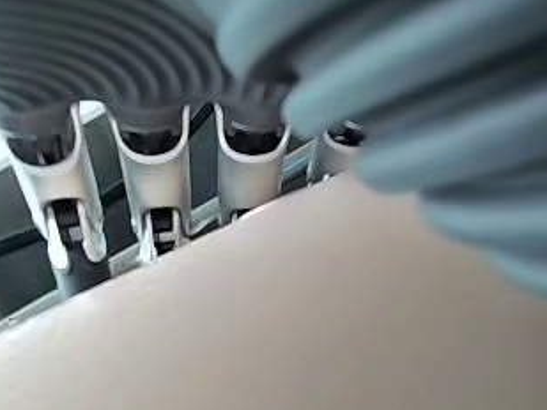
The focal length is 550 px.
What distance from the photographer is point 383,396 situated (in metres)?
0.082

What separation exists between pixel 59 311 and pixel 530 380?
7.7 centimetres

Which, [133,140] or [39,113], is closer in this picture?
[39,113]

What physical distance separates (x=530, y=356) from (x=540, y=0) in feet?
0.193

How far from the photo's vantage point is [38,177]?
125mm

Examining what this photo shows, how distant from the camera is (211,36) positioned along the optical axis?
7.6 cm

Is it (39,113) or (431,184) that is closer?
(431,184)

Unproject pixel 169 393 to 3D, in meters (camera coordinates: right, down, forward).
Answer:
(-0.015, 0.026, 0.074)

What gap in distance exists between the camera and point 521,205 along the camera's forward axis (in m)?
0.065

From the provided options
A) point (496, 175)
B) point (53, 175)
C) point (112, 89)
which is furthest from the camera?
point (53, 175)

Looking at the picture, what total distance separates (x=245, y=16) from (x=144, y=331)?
0.044m

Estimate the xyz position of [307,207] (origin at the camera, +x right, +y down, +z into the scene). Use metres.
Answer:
(0.006, 0.001, 0.096)

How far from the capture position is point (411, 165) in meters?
0.067

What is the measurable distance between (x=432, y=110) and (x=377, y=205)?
0.030 m

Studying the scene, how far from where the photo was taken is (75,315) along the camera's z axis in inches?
3.28

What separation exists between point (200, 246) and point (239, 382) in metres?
0.026

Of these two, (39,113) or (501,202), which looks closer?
(501,202)

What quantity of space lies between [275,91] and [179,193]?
0.257 feet

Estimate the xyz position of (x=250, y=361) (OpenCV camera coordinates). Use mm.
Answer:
(-3, 23, 79)

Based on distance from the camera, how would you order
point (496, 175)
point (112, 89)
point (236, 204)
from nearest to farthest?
1. point (496, 175)
2. point (112, 89)
3. point (236, 204)

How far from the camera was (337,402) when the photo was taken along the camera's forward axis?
80mm

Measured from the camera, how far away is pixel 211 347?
0.258 ft

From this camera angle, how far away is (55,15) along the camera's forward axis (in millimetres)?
77
